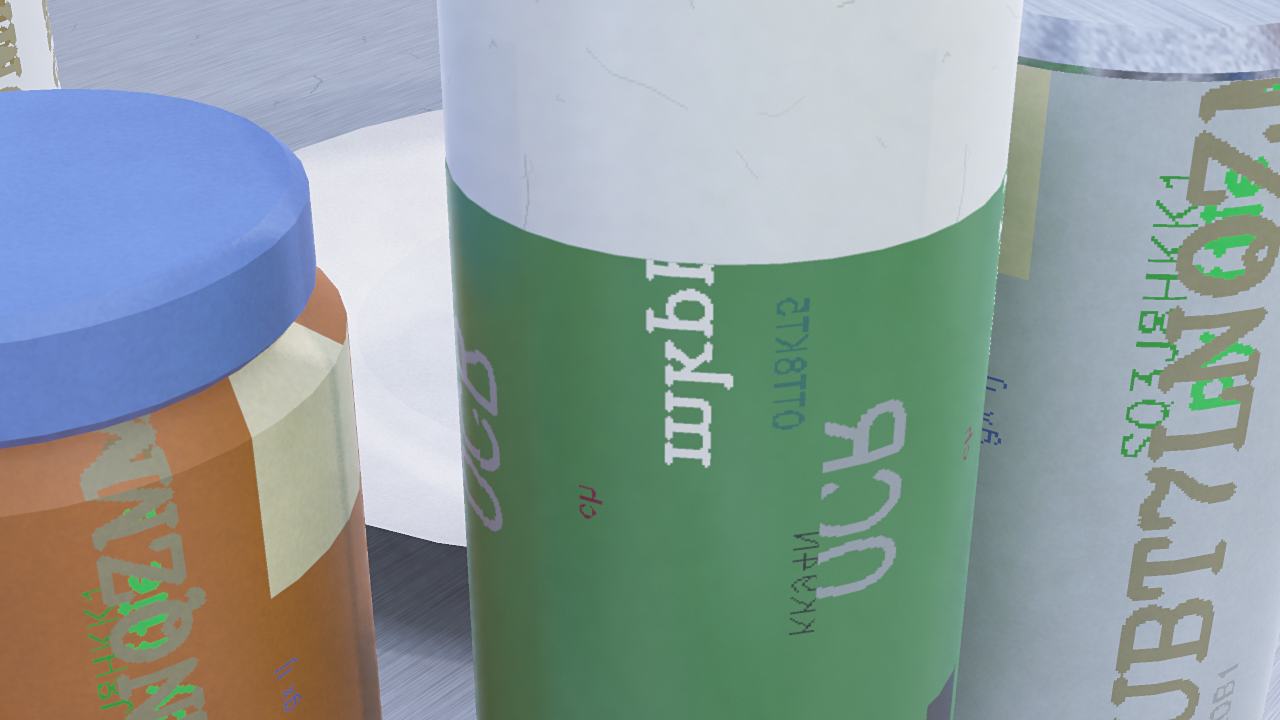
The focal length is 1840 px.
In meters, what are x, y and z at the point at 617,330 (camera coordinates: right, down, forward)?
(-0.002, -0.003, 0.177)

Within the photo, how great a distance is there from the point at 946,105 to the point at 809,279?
0.81 inches

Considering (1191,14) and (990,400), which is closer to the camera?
(1191,14)

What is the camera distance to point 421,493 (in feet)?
1.071

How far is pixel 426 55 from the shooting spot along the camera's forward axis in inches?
22.61

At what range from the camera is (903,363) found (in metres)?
0.183

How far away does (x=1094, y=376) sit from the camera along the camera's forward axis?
22.7cm

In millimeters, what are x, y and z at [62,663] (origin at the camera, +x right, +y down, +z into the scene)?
(-62, 33, 198)

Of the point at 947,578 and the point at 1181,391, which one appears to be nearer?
the point at 947,578

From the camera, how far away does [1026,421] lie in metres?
0.233

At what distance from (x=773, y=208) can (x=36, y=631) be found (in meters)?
0.091

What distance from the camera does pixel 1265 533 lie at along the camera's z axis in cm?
24.6

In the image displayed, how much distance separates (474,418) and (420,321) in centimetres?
20.8

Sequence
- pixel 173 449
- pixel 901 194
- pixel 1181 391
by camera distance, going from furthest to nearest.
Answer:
pixel 1181 391 → pixel 173 449 → pixel 901 194

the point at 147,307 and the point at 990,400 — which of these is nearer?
the point at 147,307

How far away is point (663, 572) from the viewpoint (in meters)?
0.189

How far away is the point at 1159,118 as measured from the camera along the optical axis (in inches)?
8.30

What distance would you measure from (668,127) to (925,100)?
0.024 meters

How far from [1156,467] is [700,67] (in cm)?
10.0

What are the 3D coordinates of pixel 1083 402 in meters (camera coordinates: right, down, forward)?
(0.055, 0.005, 0.229)

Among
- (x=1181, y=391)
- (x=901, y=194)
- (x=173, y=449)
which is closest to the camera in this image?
(x=901, y=194)

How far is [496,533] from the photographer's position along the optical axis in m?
0.202

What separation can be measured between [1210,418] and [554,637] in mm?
89
